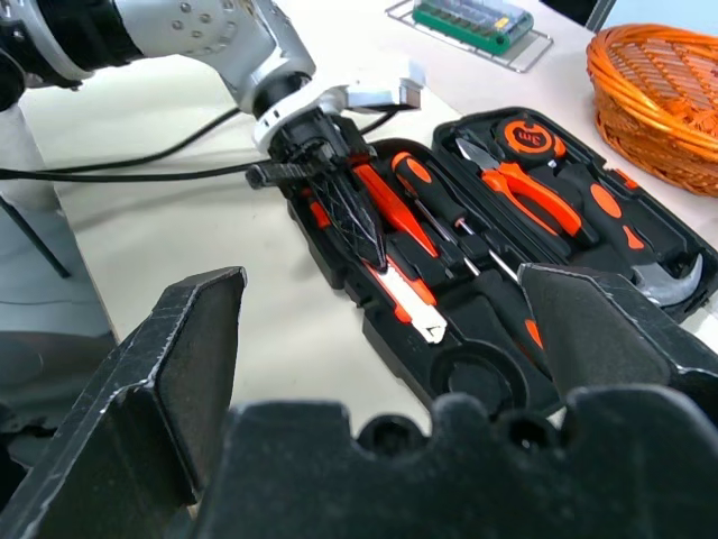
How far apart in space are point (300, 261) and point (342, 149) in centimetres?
8.1

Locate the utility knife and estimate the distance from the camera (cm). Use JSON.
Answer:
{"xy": [406, 305], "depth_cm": 28.1}

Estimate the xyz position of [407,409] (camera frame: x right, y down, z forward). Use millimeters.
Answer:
(31, 82, 253)

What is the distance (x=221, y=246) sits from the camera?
1.010 ft

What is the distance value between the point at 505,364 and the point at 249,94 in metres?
0.24

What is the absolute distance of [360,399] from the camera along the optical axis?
254 millimetres

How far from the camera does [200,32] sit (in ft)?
0.86

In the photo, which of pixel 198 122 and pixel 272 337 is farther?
pixel 198 122

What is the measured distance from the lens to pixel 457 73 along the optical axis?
0.53 m

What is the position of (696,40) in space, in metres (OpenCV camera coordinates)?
(0.389, -0.255, 0.502)

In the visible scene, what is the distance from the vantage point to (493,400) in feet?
0.82

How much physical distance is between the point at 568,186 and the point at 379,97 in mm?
194

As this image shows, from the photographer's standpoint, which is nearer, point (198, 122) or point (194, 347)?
point (194, 347)

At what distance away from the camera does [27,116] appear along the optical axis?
36.3 centimetres

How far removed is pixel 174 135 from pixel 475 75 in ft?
1.16

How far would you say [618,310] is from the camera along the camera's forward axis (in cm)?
6.8

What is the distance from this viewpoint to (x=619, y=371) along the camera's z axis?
0.07 meters

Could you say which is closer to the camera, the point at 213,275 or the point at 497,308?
the point at 213,275
